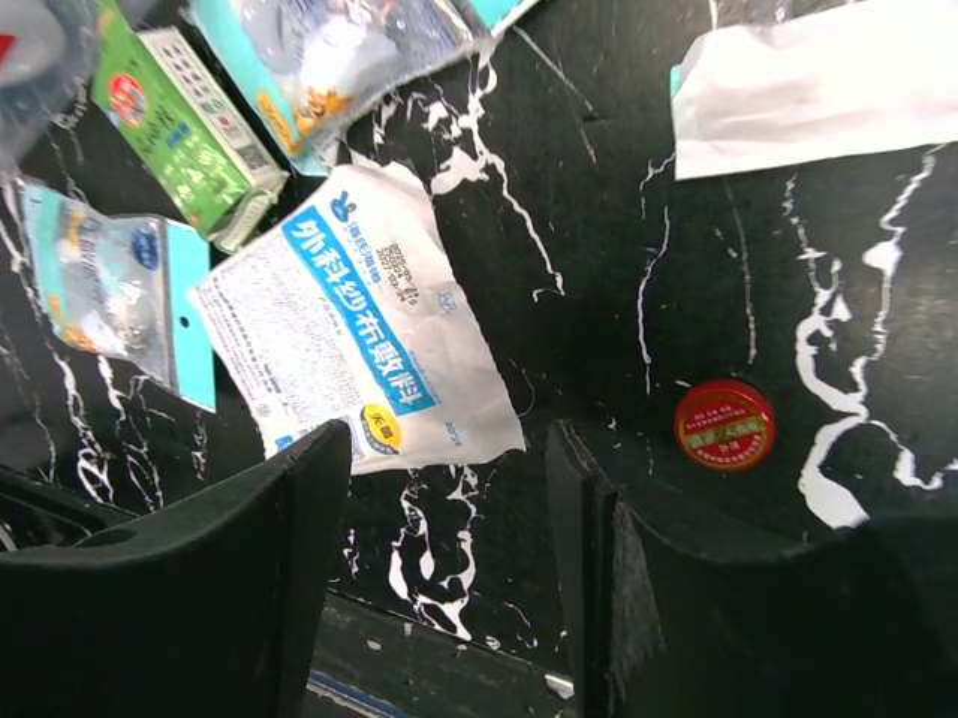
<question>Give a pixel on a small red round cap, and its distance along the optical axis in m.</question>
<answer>(723,424), 0.16 metres</answer>
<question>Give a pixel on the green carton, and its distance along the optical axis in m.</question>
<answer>(180,127), 0.18 metres</answer>
